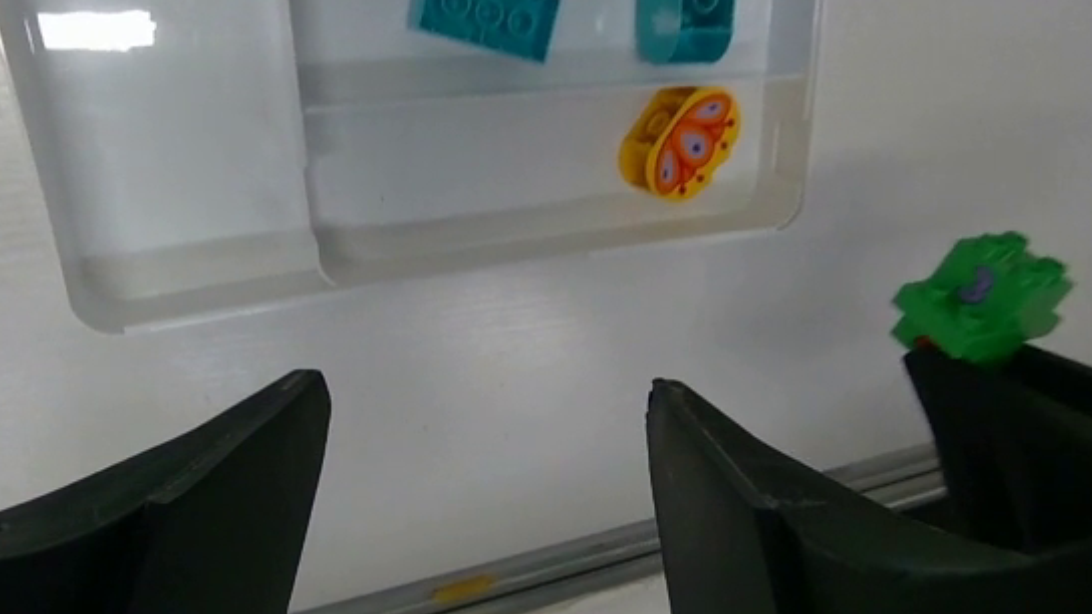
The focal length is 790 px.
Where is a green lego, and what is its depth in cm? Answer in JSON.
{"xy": [990, 299], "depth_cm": 28.1}
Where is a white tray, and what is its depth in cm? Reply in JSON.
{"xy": [267, 143], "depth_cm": 35.9}
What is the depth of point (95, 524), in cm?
7.6
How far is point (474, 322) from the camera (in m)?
0.430
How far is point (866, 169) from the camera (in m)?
0.496
